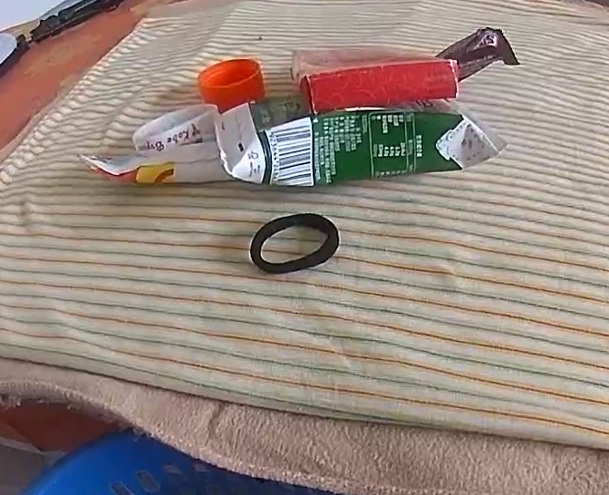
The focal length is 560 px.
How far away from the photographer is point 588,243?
10.06 inches

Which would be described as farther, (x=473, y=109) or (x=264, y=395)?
(x=473, y=109)

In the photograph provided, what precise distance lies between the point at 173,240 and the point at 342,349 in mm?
120

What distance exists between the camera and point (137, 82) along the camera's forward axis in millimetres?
471

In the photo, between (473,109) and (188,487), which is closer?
(188,487)

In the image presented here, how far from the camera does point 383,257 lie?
10.43 inches

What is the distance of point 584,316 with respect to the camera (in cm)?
22.7

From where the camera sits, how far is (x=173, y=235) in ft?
0.986

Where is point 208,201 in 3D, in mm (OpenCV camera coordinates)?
(-53, -27, 312)

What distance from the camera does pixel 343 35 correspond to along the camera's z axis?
469 millimetres

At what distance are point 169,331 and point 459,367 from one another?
0.131 meters

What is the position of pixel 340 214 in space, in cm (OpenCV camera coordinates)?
(1.8, -1.7, 28.9)

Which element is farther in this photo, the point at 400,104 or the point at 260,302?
the point at 400,104

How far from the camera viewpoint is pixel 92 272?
292 mm

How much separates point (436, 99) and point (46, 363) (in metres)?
0.234

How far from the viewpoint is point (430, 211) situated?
11.10 inches

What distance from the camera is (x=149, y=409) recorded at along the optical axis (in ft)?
0.731

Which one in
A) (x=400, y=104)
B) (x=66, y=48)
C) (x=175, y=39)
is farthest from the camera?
(x=66, y=48)

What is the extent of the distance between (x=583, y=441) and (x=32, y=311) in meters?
0.274

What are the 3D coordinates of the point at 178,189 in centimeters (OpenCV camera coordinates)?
(-7.4, -3.6, 32.6)

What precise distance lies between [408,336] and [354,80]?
0.129 m

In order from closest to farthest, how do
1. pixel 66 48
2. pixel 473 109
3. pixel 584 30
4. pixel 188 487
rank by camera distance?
pixel 188 487
pixel 473 109
pixel 584 30
pixel 66 48

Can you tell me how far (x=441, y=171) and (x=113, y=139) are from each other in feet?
0.764
